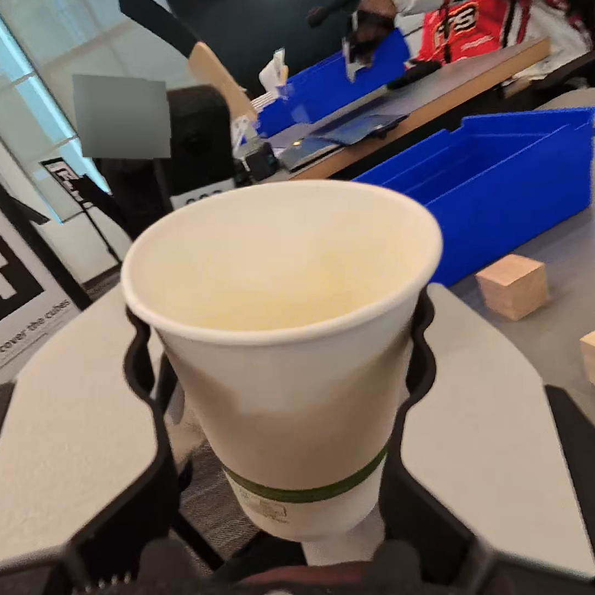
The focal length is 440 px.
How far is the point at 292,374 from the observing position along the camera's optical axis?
0.11m

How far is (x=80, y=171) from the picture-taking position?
4757 millimetres

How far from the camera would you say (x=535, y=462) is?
0.07 metres

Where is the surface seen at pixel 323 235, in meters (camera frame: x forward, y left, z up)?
(0.162, -0.009, 0.022)

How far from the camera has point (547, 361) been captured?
0.34m

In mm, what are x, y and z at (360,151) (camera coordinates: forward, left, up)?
(837, -116, 269)

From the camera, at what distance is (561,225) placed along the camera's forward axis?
48.9 cm

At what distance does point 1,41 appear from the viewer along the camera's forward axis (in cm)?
425.6

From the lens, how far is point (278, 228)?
0.16 meters

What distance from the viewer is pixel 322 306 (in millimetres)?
173

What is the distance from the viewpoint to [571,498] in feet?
0.22
